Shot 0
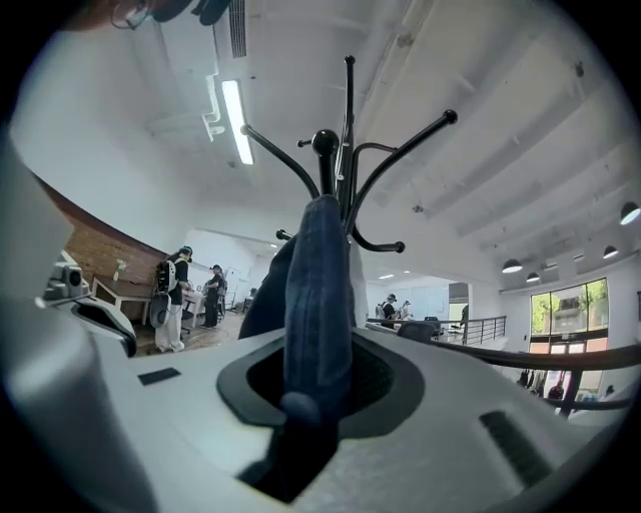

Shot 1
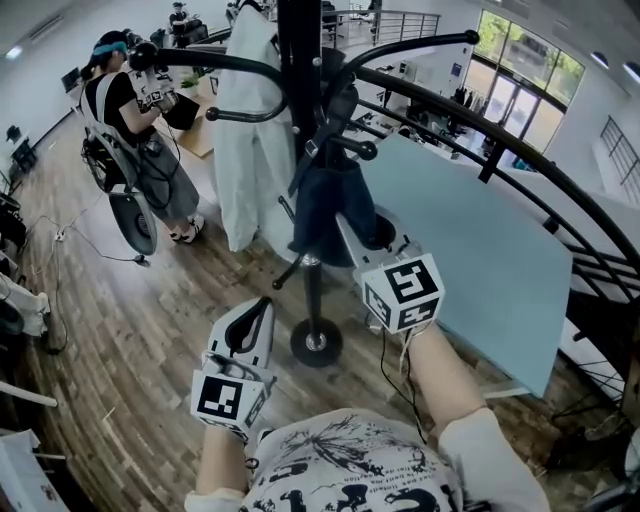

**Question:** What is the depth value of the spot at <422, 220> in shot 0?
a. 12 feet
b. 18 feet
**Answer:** a

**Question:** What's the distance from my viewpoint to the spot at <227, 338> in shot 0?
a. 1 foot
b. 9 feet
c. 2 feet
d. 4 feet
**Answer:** b

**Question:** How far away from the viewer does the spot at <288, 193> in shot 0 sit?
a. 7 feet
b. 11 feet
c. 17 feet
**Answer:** b

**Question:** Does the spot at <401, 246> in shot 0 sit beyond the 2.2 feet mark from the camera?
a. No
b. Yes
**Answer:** a

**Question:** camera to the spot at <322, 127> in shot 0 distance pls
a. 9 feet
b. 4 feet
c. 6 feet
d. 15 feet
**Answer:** c

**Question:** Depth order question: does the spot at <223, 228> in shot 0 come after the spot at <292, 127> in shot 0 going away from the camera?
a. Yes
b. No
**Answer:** a

